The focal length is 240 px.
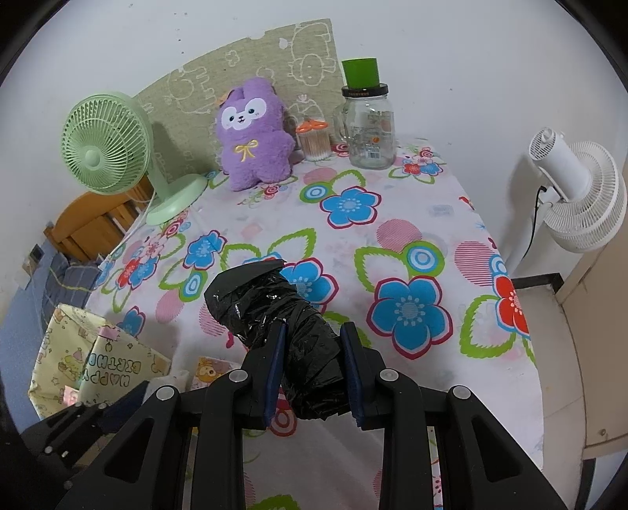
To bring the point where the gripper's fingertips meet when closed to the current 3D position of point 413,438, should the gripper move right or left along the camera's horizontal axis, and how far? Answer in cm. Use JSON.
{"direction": "right", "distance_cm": 2.6}

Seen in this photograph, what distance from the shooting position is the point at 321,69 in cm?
34.9

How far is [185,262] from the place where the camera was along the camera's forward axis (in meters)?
0.328

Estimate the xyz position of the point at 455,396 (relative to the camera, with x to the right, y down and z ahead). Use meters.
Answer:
(0.048, 0.043, 0.063)

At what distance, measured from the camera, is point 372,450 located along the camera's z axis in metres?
0.141

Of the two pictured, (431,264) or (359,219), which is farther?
(359,219)

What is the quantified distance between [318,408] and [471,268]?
0.711 ft

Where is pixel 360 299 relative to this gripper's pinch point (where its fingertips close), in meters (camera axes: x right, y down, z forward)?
(0.046, -0.007, 0.100)

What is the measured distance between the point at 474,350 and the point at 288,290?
0.553 feet

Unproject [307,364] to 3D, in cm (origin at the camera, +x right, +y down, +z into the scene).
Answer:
(-0.2, 4.3, 10.3)

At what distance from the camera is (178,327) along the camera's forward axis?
0.254 meters

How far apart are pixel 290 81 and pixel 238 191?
252 mm

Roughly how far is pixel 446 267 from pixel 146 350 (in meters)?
0.322

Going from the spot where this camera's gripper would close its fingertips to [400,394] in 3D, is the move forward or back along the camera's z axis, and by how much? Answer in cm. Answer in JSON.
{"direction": "back", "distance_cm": 6.2}

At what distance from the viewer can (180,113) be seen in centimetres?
41.2

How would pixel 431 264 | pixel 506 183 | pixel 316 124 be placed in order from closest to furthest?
pixel 431 264 < pixel 316 124 < pixel 506 183

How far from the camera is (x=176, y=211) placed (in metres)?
0.437

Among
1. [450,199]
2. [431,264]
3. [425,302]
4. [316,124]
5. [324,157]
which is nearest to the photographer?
[425,302]

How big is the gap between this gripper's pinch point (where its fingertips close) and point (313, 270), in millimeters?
140

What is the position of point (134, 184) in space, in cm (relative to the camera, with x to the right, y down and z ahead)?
(-34.5, -16.4, 35.6)

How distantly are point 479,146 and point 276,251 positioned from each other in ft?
1.747

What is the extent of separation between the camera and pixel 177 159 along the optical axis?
1.671 feet

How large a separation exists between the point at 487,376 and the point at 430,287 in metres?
0.105

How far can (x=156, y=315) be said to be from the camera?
0.274 metres

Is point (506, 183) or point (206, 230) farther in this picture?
point (506, 183)

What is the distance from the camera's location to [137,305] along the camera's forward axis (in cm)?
29.8
